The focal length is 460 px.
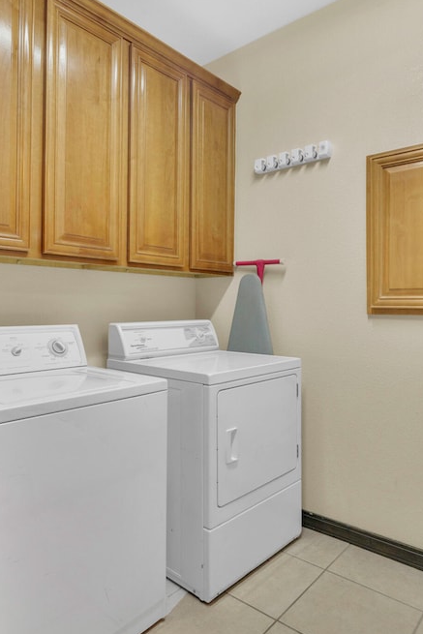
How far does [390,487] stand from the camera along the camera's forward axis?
2.17m

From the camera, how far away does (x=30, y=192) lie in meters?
1.78

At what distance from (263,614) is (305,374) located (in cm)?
112

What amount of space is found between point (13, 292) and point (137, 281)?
2.46 ft

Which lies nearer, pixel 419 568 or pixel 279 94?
pixel 419 568

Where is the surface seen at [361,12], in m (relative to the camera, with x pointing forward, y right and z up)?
(2.21, 0.74, 1.51)

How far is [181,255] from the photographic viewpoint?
8.02 ft

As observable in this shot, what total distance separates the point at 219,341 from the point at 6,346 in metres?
1.36

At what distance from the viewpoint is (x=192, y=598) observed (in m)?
1.87

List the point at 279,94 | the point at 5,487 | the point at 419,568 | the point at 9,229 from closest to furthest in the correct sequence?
1. the point at 5,487
2. the point at 9,229
3. the point at 419,568
4. the point at 279,94

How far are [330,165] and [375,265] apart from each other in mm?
583

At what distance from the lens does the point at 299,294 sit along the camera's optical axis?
2.47 m

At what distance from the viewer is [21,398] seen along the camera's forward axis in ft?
4.56

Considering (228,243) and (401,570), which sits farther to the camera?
(228,243)

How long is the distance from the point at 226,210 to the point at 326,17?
3.68 feet

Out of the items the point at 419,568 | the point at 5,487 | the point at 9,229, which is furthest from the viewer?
the point at 419,568

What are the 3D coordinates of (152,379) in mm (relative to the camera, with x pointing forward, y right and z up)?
(1715, -221, -233)

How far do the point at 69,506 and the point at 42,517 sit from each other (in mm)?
87

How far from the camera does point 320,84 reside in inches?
93.1

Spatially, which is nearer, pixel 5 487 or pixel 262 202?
pixel 5 487

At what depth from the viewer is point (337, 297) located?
7.67ft

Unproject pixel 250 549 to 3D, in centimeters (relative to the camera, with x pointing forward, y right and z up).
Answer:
(201, 17, -100)

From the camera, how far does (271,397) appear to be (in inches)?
82.8
